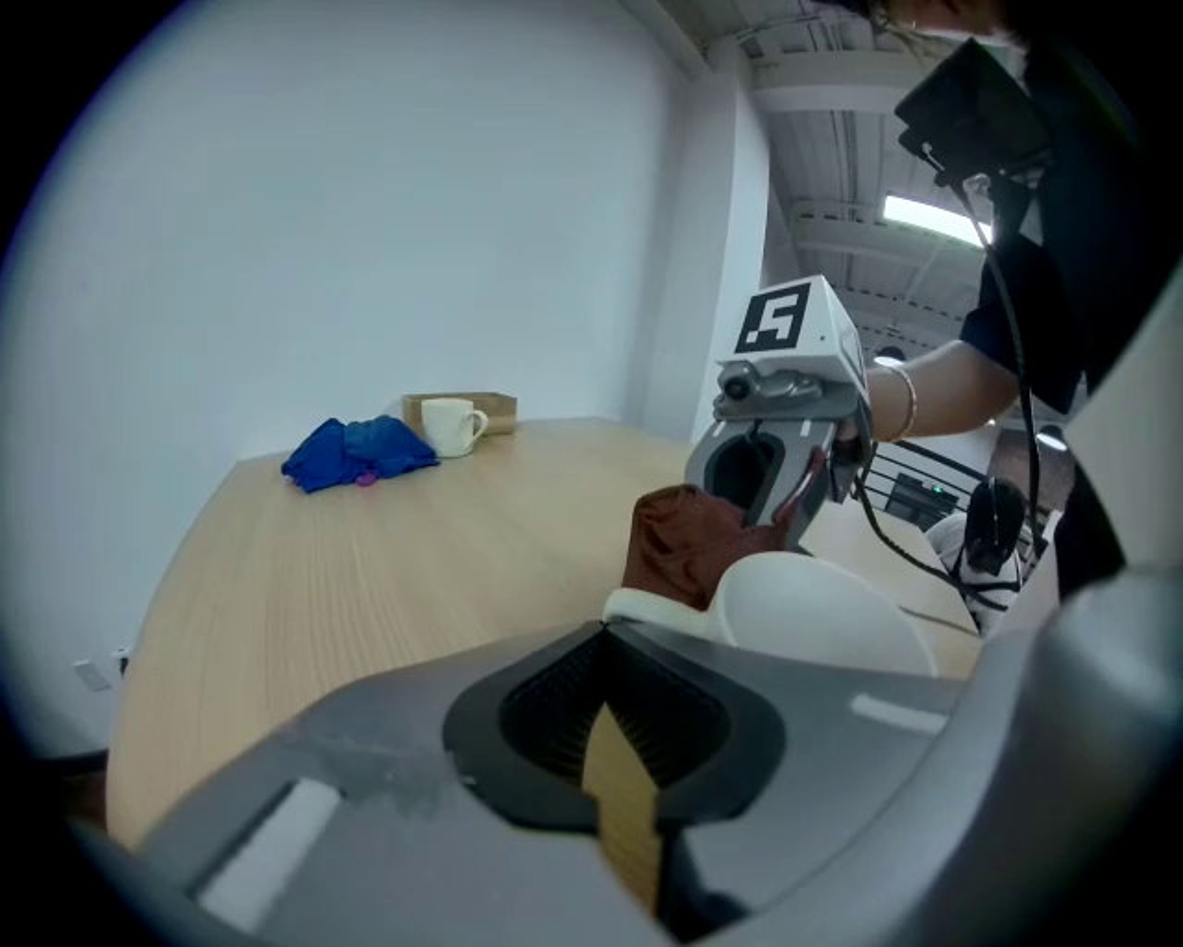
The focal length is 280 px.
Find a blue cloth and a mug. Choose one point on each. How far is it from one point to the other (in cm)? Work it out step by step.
Blue cloth: at (339, 452), depth ≈ 30.1 cm
Mug: at (450, 431), depth ≈ 40.1 cm
Difference across the image ≈ 13.0 cm
Depth difference = 40.1 - 30.1 = 10.0 cm
Total distance = sqrt(difference across the image^2 + depth difference^2) = sqrt(13.0^2 + 10.0^2) = 16.4 cm
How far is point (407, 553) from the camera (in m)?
0.209
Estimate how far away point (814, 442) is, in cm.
13.1
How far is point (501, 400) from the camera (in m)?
0.542
